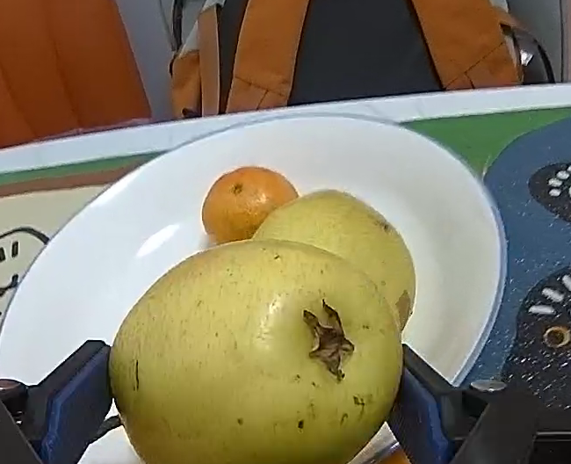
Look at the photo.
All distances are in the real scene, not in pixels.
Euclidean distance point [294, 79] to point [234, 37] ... 9 centimetres
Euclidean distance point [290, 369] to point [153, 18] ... 103 centimetres
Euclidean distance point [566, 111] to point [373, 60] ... 27 centimetres
